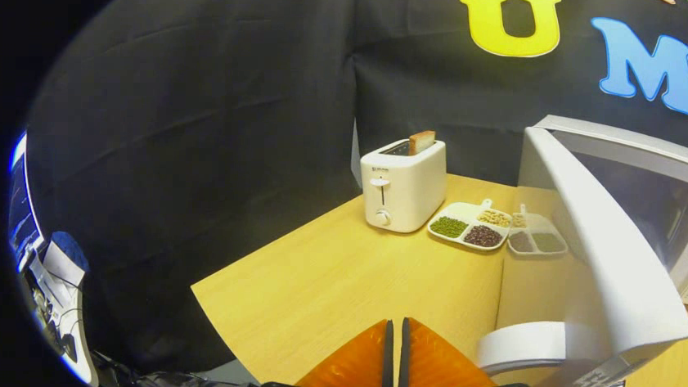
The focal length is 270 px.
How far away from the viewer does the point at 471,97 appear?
712mm

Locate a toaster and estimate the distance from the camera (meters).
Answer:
[403, 186], 0.473 meters

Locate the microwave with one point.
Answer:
(657, 207)

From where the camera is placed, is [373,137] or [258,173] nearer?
[258,173]

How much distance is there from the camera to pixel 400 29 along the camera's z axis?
77.6 centimetres

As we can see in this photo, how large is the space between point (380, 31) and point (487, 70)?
446 mm

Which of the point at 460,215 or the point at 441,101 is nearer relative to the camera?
the point at 460,215

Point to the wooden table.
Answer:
(330, 281)

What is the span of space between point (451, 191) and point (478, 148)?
212mm

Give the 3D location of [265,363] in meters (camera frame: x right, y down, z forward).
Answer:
(-0.115, 0.237, 0.264)

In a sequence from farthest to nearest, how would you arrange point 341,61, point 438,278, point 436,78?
1. point 341,61
2. point 436,78
3. point 438,278

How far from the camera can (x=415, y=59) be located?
789mm

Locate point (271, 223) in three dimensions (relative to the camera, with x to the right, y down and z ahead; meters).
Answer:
(-0.251, 0.112, 0.887)

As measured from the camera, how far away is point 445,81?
2.462 feet

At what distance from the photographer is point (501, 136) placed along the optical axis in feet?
2.263

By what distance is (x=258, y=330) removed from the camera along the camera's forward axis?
0.322 meters

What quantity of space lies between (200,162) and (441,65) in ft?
2.627

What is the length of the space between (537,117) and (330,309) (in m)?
0.752

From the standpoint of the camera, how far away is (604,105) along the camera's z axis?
41.7cm

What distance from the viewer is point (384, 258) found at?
0.443m

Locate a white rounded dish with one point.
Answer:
[526, 344]
